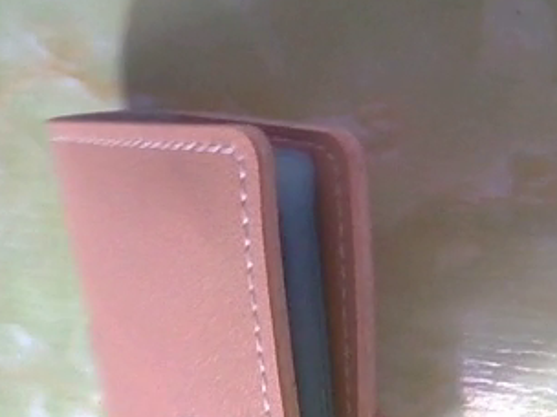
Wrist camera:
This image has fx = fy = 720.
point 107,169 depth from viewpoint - 131 millimeters.
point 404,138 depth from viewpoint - 133 millimeters.
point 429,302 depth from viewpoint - 138 millimeters.
